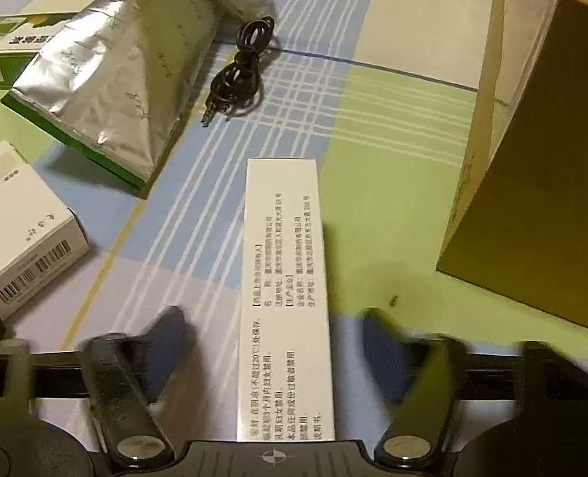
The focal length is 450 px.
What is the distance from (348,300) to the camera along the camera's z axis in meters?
0.180

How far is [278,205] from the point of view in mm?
149

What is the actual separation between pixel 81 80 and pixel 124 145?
38mm

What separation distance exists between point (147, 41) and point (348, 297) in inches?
6.23

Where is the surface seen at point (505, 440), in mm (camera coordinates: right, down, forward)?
(34, 33, 62)

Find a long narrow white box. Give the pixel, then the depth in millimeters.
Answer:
[284, 292], 132 millimeters

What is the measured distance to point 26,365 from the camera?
7.8 centimetres

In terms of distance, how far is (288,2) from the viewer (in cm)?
31.2

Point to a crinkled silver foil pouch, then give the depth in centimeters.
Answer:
[129,80], 19.9 centimeters

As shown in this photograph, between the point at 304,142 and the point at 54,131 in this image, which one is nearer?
the point at 54,131

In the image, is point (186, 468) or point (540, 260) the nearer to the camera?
point (186, 468)

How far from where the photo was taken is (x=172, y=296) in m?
0.176

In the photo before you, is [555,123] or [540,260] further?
[540,260]

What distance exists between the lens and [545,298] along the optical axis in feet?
0.567

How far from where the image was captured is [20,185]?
0.545ft

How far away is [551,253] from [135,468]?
0.156 m

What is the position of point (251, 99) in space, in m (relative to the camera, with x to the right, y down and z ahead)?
(-0.024, -0.078, 0.245)

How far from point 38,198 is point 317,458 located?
15.6 centimetres

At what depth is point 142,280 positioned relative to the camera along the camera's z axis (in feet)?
0.586

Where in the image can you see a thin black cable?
(239, 74)
